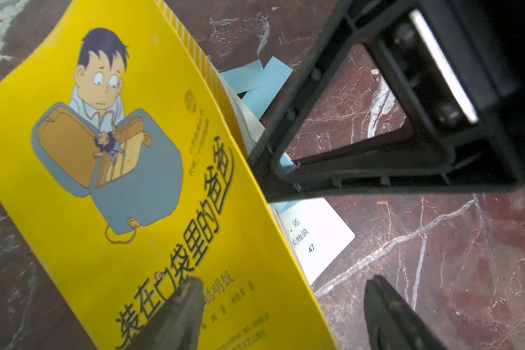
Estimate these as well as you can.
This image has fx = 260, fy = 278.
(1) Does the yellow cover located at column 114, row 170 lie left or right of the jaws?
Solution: left
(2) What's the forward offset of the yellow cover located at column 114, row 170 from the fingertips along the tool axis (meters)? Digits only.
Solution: 0.061
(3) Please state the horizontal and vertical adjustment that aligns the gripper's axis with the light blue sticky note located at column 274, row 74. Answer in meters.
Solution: left by 0.007; up by 0.037
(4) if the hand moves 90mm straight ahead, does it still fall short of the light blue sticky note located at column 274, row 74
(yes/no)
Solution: Yes
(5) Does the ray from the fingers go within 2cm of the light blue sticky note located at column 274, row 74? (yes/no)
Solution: No
